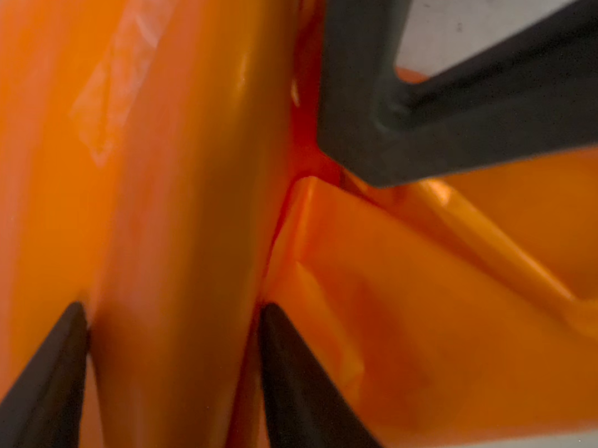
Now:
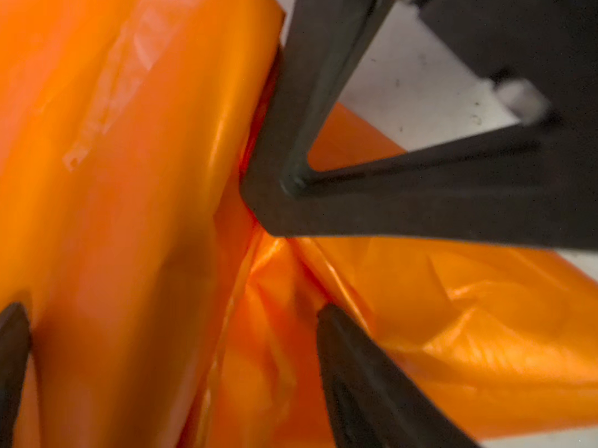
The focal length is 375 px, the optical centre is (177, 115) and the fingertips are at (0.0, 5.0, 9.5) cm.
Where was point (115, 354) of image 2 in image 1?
[160, 352]
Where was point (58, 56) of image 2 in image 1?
[74, 49]
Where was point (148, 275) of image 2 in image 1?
[177, 266]
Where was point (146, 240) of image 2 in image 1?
[172, 230]
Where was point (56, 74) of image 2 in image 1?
[74, 68]
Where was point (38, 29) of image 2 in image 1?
[54, 26]
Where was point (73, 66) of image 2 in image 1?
[89, 58]
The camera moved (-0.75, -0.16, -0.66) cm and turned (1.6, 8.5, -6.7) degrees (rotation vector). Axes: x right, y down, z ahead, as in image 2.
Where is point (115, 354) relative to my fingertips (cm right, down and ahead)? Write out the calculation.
Match in image 1: (160, 352)
Lens distortion: small
Corrected for the turn = (160, 352) rotated by (-1.6, -8.5, 6.7) degrees = (73, 366)
Shift in x = 73 - 115 = -42 px
Pixels from centre = 73 - 177 = -104 px
Depth = (focal length * move right - pixels from centre * move ahead) / shift = (375 * (-0.75) - (-104) * (-0.66)) / (-42) = (-281.25 - 68.64) / (-42) = -349.89 / (-42) = 8.3 cm
Right of the camera ~ -1.4 cm
Down from the camera ~ 5.0 cm
From the fingertips = (right, down, depth) - fingertips = (-1.4, 5.0, 8.3) - (0.0, 5.0, 9.5) = (-1.4, 0.0, -1.2) cm
Between the fingers? yes
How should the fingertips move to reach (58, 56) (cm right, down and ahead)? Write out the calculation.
Match in image 1: (74, 49)
Lens distortion: small
Corrected for the turn = (74, 49) rotated by (-1.6, -8.5, 6.7) degrees = (20, 41)
Shift in x = 20 - 58 = -38 px
Pixels from centre = 20 - 177 = -157 px
Depth = (focal length * move right - pixels from centre * move ahead) / shift = (375 * (-0.75) - (-157) * (-0.66)) / (-38) = (-281.25 - 103.62) / (-38) = -384.87 / (-38) = 10.1 cm
Right of the camera = (x - centre x) * depth / focal length = (58 - 177) * 10.1 / 375 = -3.2 cm
Down from the camera = (y - centre y) * depth / focal length = (56 - 115) * 10.1 / 375 = -1.6 cm
From the fingertips = (right, down, depth) - fingertips = (-3.2, -1.6, 10.1) - (0.0, 5.0, 9.5) = (-3.2, -6.6, 0.6) cm
Between the fingers? no
